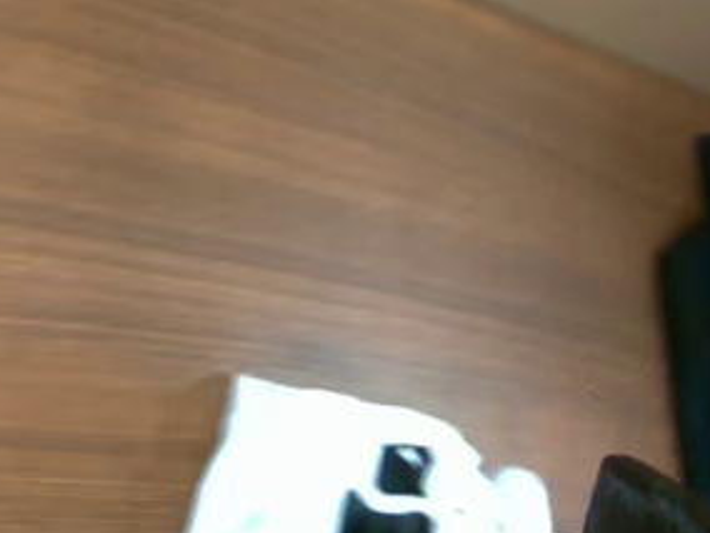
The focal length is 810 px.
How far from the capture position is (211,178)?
17.01 inches

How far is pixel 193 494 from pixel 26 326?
0.373ft

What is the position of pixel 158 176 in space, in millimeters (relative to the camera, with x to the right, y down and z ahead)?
(-103, -47, 412)

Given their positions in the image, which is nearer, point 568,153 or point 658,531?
point 658,531

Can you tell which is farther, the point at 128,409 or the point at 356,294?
the point at 356,294

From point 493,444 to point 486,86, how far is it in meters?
0.244

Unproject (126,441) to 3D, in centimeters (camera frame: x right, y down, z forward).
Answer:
(-10.7, 8.2, 37.2)

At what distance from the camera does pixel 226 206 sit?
0.434 metres

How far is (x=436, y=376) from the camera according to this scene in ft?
1.643

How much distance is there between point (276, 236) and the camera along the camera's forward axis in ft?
1.479

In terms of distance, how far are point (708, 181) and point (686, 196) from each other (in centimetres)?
3.6

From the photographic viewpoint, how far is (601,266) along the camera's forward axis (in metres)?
0.620

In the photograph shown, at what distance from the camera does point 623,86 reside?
2.276 ft

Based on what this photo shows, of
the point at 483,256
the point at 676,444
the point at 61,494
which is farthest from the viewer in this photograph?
the point at 676,444

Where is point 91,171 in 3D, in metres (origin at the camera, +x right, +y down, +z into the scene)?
(-0.132, -0.047, 0.389)

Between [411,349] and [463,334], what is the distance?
4.4 centimetres

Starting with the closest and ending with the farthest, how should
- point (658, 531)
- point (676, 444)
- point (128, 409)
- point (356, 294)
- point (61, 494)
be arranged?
point (658, 531) < point (61, 494) < point (128, 409) < point (356, 294) < point (676, 444)

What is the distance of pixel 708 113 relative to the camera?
762mm

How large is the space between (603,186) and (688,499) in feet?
1.909

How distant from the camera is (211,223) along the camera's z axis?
426 mm

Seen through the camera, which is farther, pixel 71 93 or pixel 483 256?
pixel 483 256

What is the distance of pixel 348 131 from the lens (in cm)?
50.1

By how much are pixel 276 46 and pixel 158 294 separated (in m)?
0.175
